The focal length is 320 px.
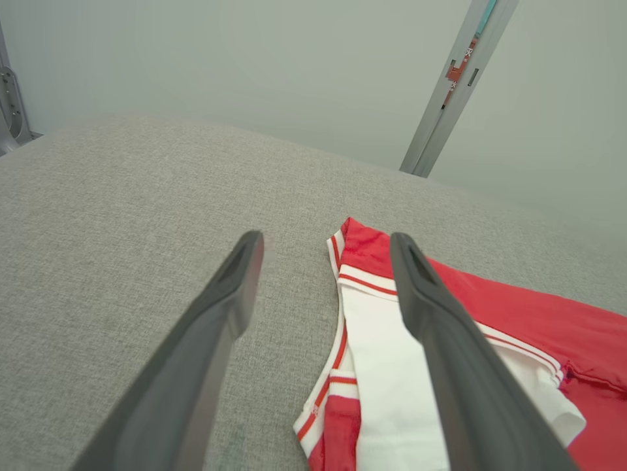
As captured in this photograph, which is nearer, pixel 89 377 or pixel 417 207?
pixel 89 377

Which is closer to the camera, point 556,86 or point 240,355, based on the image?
point 240,355

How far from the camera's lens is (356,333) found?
0.702 ft

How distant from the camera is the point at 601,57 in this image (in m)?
0.585

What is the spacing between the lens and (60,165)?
297mm

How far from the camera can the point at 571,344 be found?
24.5cm

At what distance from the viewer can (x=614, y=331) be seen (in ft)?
0.846

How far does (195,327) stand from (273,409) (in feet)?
0.436

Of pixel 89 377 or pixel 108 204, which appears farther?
pixel 108 204

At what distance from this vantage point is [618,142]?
0.675 metres

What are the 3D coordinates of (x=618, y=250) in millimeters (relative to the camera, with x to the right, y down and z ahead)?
(435, 22, 434)

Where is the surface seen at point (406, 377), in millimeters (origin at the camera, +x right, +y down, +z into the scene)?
(58, 88, 197)

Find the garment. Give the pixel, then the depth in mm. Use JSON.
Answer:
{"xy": [617, 366], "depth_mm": 237}

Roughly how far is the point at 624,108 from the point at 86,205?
3.158 feet

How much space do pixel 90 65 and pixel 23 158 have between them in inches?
22.10

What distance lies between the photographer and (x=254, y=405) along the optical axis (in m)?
0.178

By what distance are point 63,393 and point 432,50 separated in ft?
2.431

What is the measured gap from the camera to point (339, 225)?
307 millimetres
